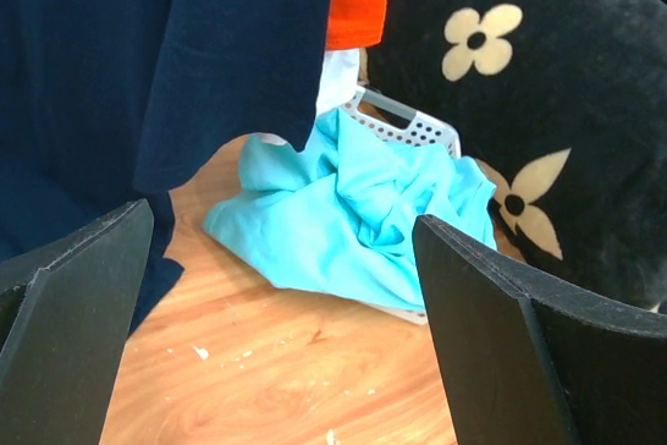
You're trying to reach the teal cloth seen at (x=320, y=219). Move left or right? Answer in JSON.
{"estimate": "right"}

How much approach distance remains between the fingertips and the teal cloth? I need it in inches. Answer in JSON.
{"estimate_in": 7}

